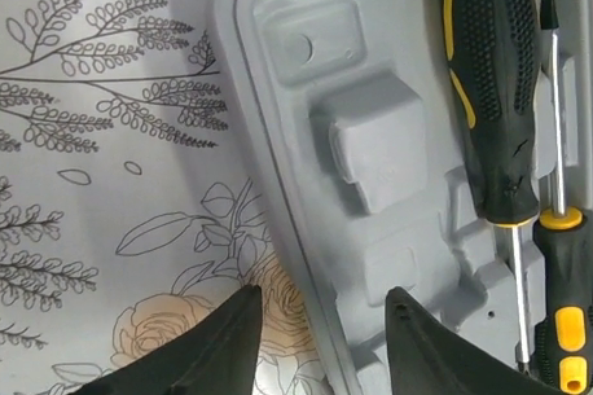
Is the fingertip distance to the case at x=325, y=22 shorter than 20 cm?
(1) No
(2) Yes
(2)
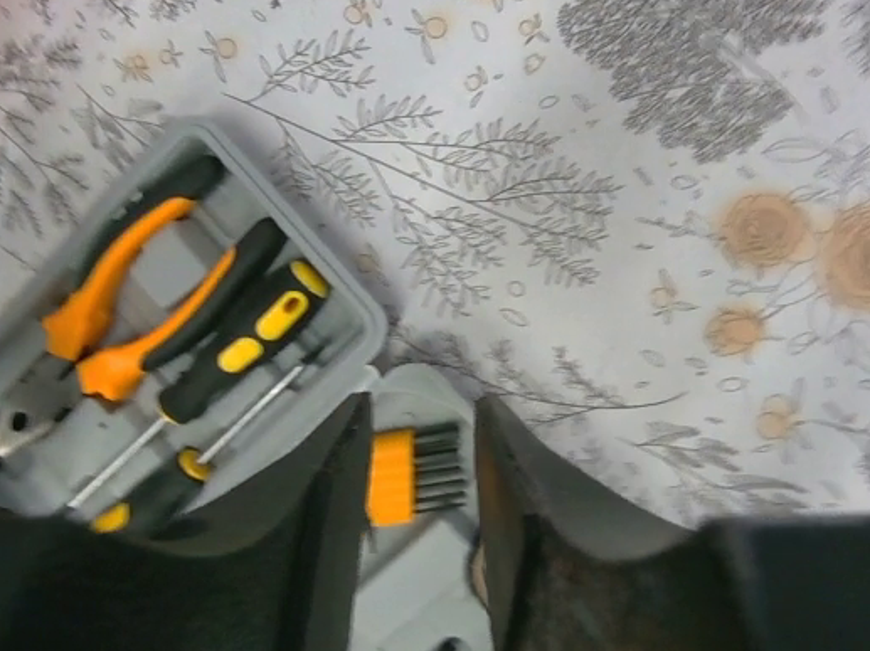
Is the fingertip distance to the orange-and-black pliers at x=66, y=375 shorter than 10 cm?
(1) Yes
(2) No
(2)
